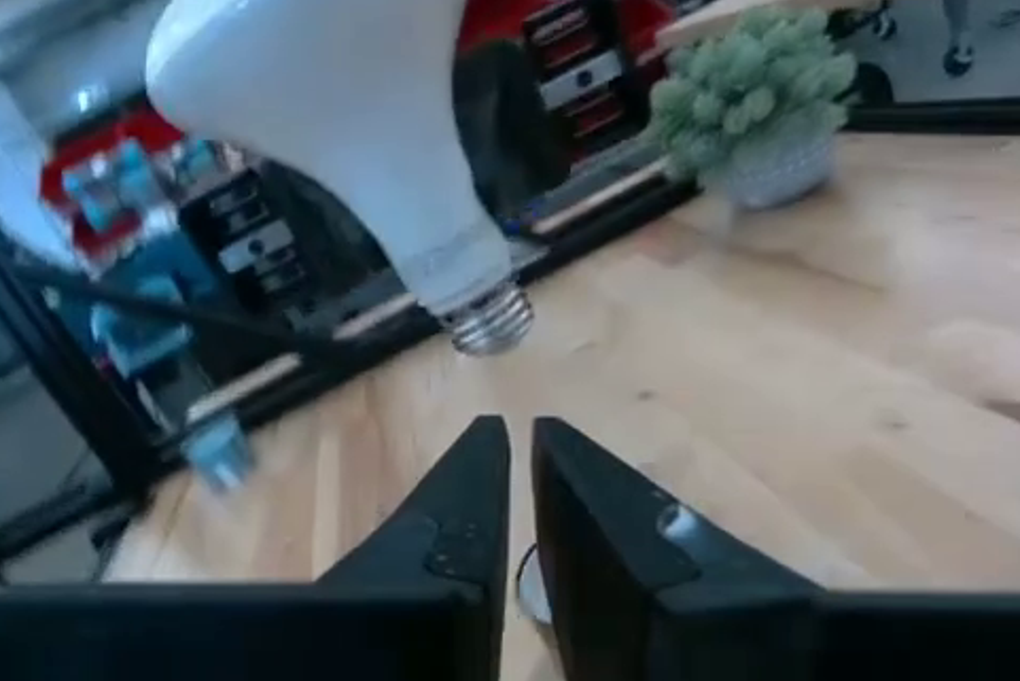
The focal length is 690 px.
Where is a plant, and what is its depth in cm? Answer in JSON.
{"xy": [751, 92], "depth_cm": 48.3}
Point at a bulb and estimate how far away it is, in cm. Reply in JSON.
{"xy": [304, 43], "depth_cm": 16.5}
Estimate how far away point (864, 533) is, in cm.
24.7
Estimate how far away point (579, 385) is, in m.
0.443
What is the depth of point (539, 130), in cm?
24.7
